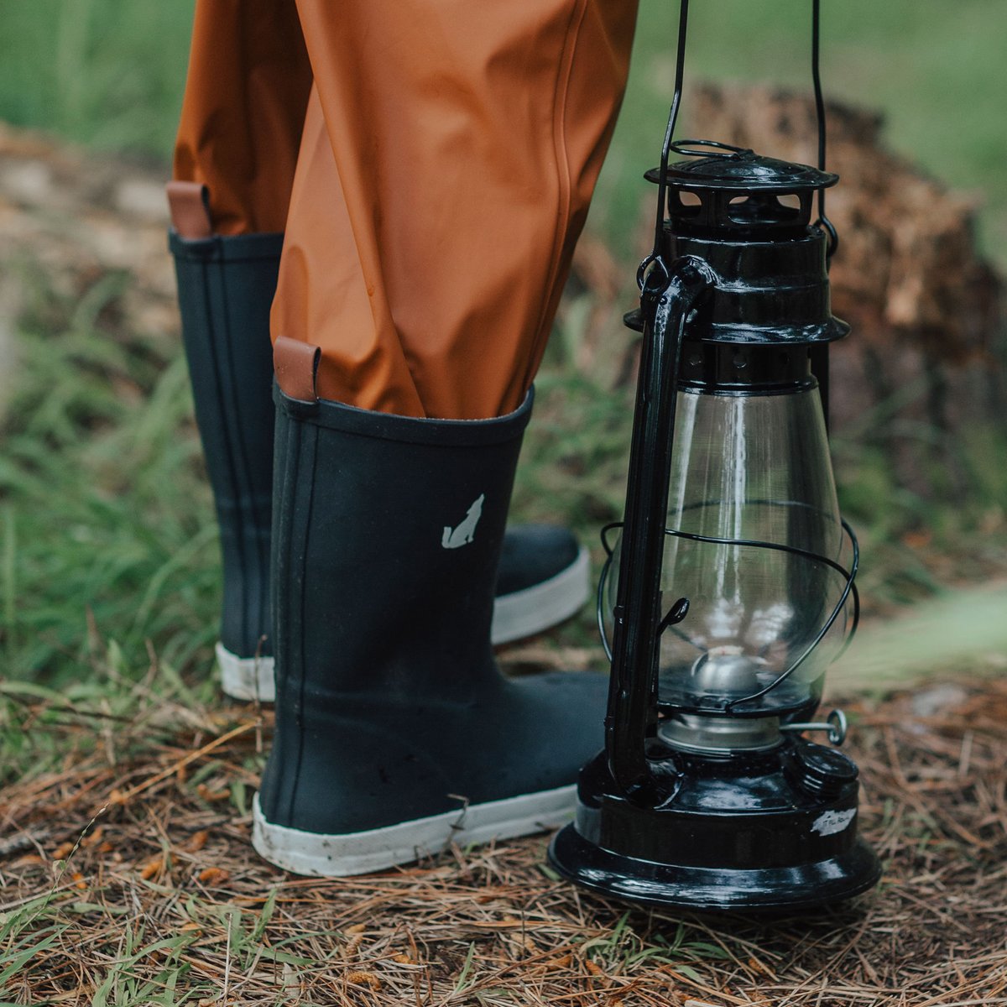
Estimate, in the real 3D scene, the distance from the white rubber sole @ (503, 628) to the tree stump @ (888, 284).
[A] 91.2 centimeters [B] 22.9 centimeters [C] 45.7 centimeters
C
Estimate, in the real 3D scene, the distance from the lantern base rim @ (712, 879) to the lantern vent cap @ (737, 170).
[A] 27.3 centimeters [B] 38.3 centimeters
A
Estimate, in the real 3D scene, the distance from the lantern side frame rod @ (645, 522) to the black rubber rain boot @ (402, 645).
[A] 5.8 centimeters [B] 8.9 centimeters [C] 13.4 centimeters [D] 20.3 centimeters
C
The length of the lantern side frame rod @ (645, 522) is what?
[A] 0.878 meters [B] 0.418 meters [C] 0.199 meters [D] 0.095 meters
C
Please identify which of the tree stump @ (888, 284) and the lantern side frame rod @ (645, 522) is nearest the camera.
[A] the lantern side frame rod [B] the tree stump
A
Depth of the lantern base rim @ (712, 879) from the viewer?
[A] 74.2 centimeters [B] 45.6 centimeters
A
